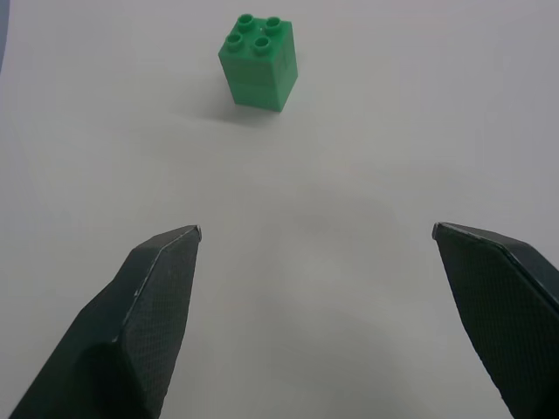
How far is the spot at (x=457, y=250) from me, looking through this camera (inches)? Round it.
The depth is 3 in.
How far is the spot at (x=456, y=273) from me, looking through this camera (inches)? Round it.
The depth is 3 in.
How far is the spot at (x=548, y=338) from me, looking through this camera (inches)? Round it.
The depth is 2 in.
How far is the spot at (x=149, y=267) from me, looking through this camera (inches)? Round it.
The depth is 3 in.
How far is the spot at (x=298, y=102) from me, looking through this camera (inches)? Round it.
The depth is 8 in.
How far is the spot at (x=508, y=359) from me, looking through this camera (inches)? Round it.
The depth is 3 in.
